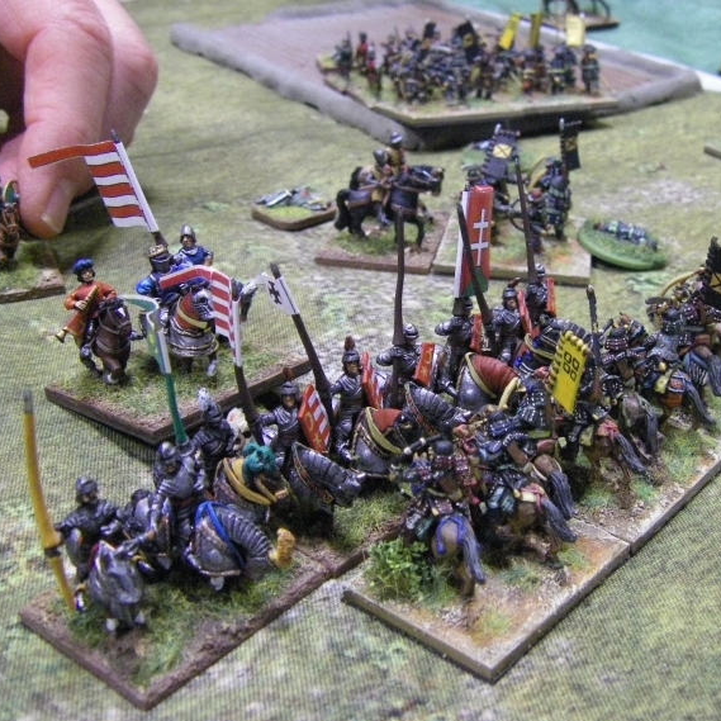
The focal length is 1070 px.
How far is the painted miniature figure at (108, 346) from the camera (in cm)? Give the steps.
Edge pixels: (121, 298), (93, 372)
Real size ≈ 1.9 cm
Size in pixels = √((121 - 93)² + (372 - 298)²) = 79 px
Distance from the camera = focal length · real size / size in pixels = 1070 · 1.9 / 79 = 25.7 cm
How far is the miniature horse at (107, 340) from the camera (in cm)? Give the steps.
Edge pixels: (121, 298), (95, 373)
Real size ≈ 1.9 cm
Size in pixels = √((121 - 95)² + (373 - 298)²) = 79 px
Distance from the camera = focal length · real size / size in pixels = 1070 · 1.9 / 79 = 25.7 cm
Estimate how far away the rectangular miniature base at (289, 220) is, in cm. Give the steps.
Edge pixels: (251, 215), (335, 216)
Real size ≈ 2.8 cm
Size in pixels = √((335 - 251)² + (216 - 215)²) = 84 px
Distance from the camera = focal length · real size / size in pixels = 1070 · 2.8 / 84 = 35.7 cm
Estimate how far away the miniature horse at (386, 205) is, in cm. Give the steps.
Edge pixels: (337, 193), (439, 193)
Real size ≈ 3.1 cm
Size in pixels = 439 - 337 = 102 px
Distance from the camera = focal length · real size / size in pixels = 1070 · 3.1 / 102 = 32.5 cm
